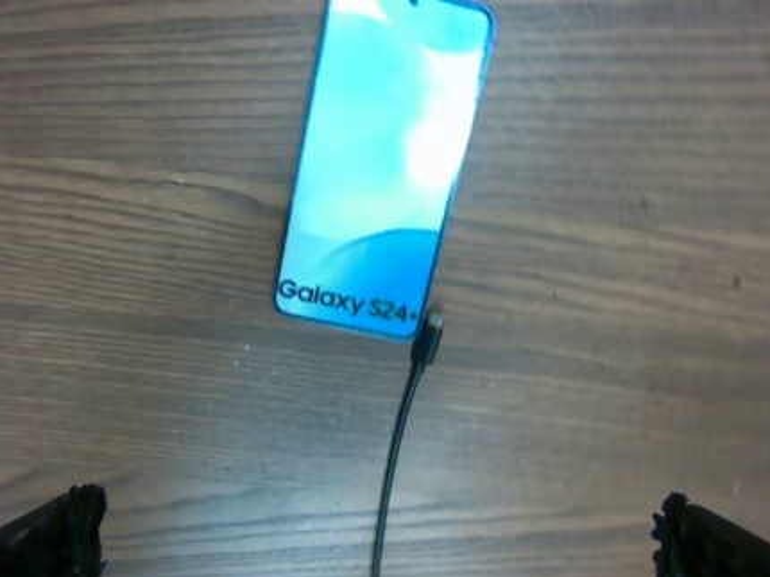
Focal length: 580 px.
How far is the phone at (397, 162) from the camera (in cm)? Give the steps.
Physical size ≈ 7.4 cm
Edges: (302, 144), (458, 175)
Size in pixels = √((458 - 302)² + (175 - 144)²) = 159 px
Depth = focal length · physical size / size in pixels = 580 · 7.4 / 159 = 27.0 cm
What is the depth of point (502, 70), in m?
0.270
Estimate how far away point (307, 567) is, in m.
0.337
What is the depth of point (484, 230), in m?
0.289
